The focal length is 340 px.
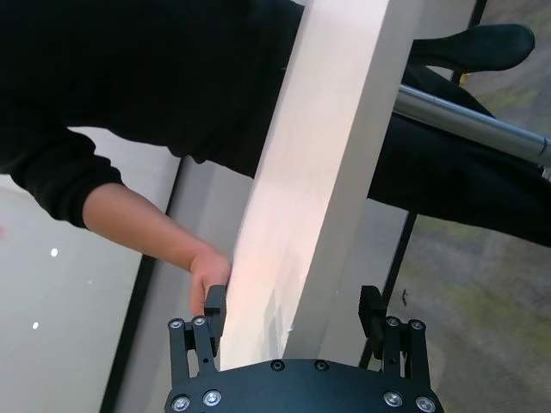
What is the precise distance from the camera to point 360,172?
0.153m

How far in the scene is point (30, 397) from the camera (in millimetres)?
1283

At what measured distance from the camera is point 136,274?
128.9cm

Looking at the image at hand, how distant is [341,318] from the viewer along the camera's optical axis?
1479 millimetres

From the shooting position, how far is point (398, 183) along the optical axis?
2.167ft

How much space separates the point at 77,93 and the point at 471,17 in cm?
160.5

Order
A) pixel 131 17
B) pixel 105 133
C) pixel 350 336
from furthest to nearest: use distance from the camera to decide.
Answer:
pixel 350 336 → pixel 105 133 → pixel 131 17

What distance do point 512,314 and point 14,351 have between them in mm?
1666

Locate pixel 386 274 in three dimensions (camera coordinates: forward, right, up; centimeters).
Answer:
(149.0, 51.0, -28.7)

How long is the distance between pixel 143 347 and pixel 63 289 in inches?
14.74

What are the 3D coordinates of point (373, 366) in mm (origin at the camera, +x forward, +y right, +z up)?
(1474, 446, -690)

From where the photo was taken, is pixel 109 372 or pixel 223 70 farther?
pixel 109 372

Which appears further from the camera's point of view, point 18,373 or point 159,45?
point 18,373

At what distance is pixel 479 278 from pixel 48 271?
4.866 ft

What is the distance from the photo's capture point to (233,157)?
659 mm

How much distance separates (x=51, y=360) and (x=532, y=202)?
5.269 feet

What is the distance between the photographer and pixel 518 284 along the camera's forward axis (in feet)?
2.975

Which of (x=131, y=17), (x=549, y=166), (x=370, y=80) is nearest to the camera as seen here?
(x=370, y=80)

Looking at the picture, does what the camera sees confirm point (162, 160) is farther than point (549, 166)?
Yes

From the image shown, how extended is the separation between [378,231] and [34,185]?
1.262m

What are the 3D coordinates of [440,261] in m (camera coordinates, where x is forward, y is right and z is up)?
(1.238, 0.622, -0.188)

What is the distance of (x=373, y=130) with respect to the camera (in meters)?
0.152

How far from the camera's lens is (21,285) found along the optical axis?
1.229m
